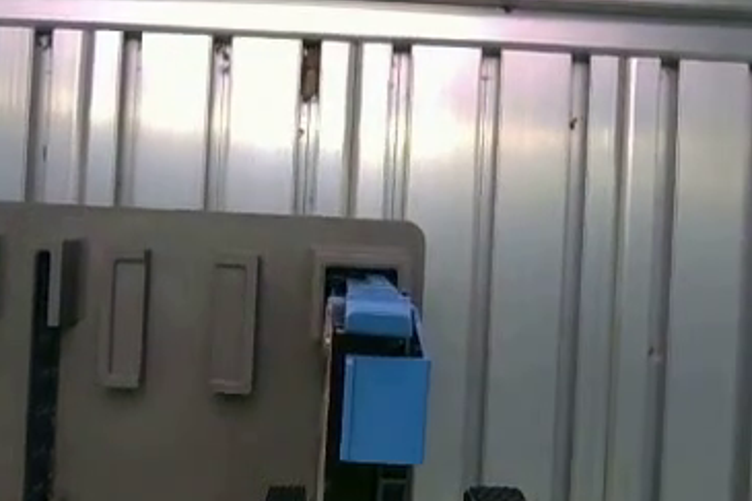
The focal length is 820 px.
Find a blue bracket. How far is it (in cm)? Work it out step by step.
Position in the image: (388, 372)
Edges: (345, 371), (429, 371)
Size in pixels = 429 - 345 = 84 px
Physical size ≈ 2.1 cm
Depth = focal length × physical size / size in pixels = 820 × 2.1 / 84 = 20.5 cm
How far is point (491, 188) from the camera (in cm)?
36.5
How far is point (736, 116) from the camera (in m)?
0.363
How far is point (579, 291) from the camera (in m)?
0.362
